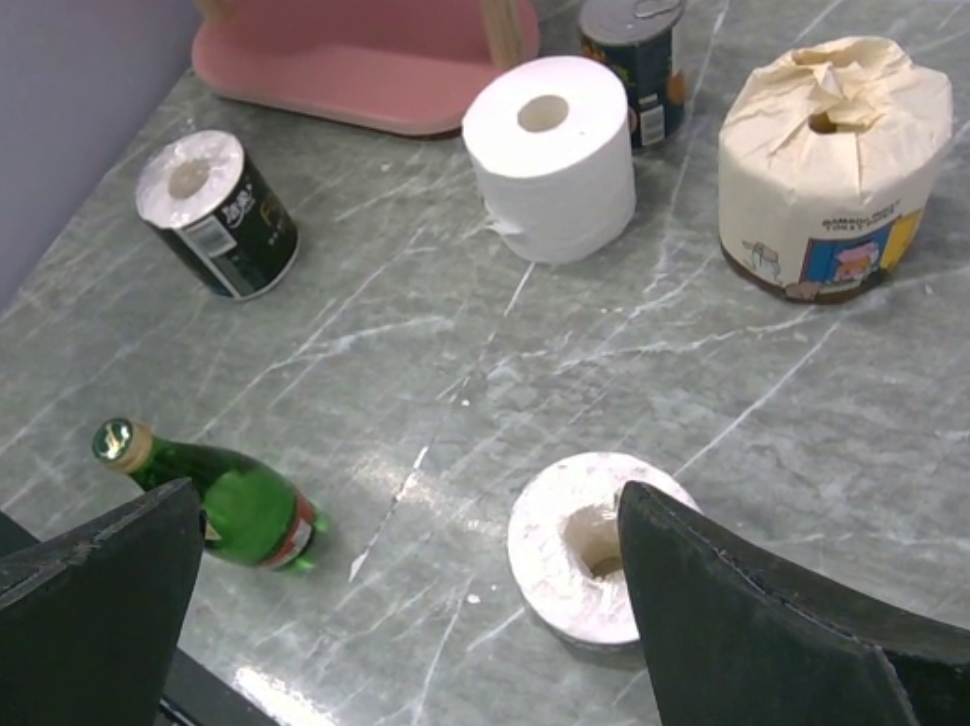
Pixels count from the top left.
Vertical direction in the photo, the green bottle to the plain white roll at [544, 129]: up.
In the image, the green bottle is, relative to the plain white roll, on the left.
